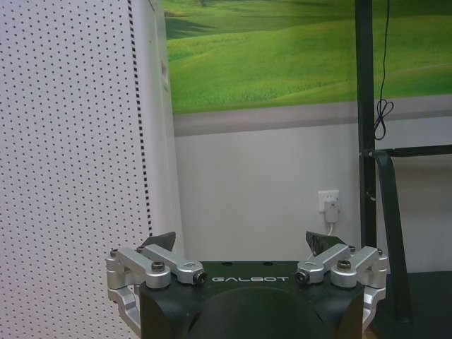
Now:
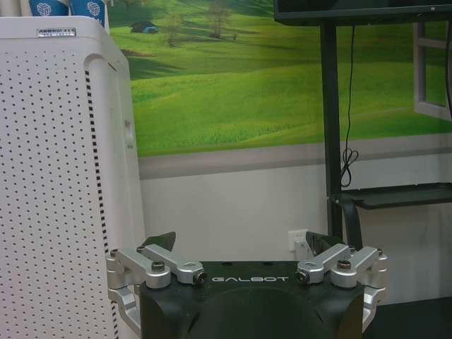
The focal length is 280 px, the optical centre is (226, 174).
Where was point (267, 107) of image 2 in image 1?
[298, 65]
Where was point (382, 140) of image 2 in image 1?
[419, 99]
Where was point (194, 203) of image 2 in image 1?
[225, 160]
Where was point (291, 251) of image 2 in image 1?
[320, 211]
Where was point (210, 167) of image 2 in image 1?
[241, 124]
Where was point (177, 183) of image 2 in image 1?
[208, 141]
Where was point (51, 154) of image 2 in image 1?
[97, 78]
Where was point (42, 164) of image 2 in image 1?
[89, 88]
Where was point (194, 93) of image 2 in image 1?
[226, 52]
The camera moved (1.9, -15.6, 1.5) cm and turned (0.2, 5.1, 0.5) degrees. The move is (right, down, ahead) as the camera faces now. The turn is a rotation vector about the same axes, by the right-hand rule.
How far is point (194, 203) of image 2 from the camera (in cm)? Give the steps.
Match in image 1: (225, 160)
Lens distortion: small
Corrected for the turn = (225, 160) rotated by (-0.2, -5.1, -0.5) degrees = (200, 161)
Shift in y = 161 - 203 = -42 px
Pixels from centre = 161 - 174 = -13 px
Depth = (focal length × move down - pixels from centre × move ahead) / shift = (280 × (-15.6) - (-13) × 1.5) / (-42) = (-4368 - (-19.5)) / (-42) = -4348.5 / (-42) = 103.5 cm
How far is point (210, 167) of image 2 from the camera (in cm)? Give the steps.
Match in image 1: (241, 124)
Lens distortion: small
Corrected for the turn = (241, 124) rotated by (-0.2, -5.1, -0.5) degrees = (216, 125)
Shift in y = 125 - 167 = -42 px
Pixels from centre = 125 - 174 = -49 px
Depth = (focal length × move down - pixels from centre × move ahead) / shift = (280 × (-15.6) - (-49) × 1.5) / (-42) = (-4368 - (-73.5)) / (-42) = -4294.5 / (-42) = 102.2 cm
